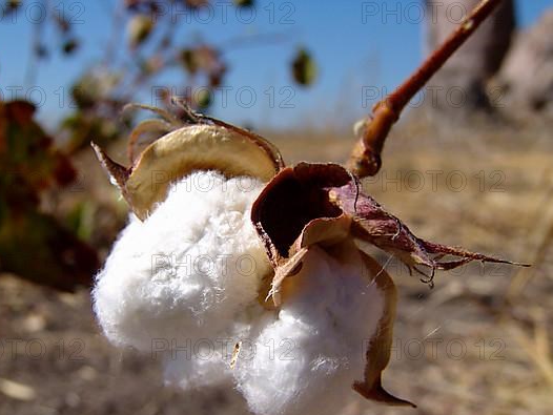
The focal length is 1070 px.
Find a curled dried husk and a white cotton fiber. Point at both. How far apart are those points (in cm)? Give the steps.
Curled dried husk: at (342, 226), depth ≈ 20.8 cm
White cotton fiber: at (183, 266), depth ≈ 20.4 cm
Difference in the image plane ≈ 3.2 cm
Depth difference = 20.8 - 20.4 = 0.4 cm
Distance = √(difference in the image plane² + depth difference²) = √(3.2² + 0.4²) = 3.2 cm
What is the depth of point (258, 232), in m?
0.203
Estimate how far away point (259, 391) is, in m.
0.204
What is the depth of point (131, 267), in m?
0.203
